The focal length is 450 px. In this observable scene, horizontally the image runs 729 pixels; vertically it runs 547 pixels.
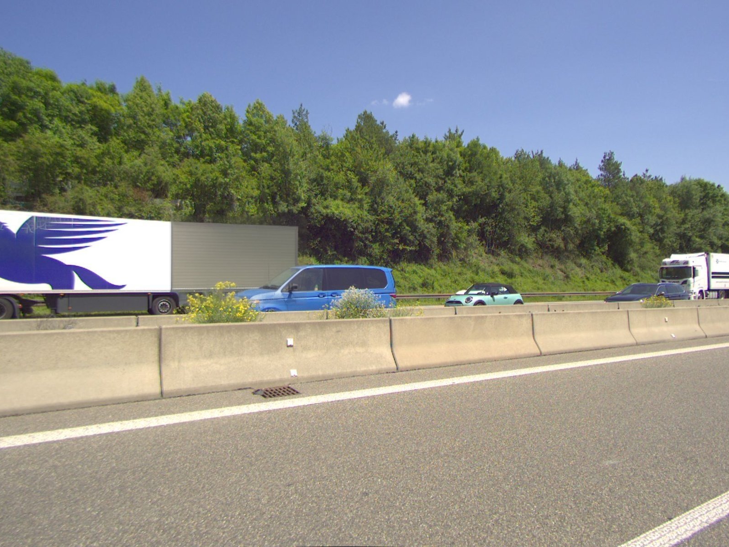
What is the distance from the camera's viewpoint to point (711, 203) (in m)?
76.5

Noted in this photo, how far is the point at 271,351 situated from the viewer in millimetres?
6268

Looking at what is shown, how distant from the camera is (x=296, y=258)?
2228 centimetres

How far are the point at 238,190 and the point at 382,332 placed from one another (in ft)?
108

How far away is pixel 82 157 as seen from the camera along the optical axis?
3094 centimetres

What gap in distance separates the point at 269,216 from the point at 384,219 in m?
10.6

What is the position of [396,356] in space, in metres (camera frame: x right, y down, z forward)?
(0.50, 1.27, 7.22)

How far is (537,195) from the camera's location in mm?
55638

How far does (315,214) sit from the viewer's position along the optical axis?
37817mm

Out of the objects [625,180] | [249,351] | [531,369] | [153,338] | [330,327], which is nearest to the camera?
[153,338]

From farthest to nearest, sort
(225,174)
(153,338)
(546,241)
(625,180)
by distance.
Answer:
1. (625,180)
2. (546,241)
3. (225,174)
4. (153,338)

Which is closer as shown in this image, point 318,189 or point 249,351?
point 249,351

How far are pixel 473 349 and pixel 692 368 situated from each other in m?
3.53

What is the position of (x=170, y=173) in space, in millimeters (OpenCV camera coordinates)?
(-15892, -7837, 36301)

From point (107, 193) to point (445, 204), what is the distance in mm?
29260

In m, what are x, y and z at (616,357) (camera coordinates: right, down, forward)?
(4.77, 1.54, 8.68)

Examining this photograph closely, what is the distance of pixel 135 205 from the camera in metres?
30.2

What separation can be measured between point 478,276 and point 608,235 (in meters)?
30.7

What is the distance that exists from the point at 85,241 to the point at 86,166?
16.2 metres

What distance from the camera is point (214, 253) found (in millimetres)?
20098

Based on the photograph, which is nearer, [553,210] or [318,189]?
[318,189]

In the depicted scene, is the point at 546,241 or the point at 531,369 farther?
the point at 546,241

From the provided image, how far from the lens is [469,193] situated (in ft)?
157
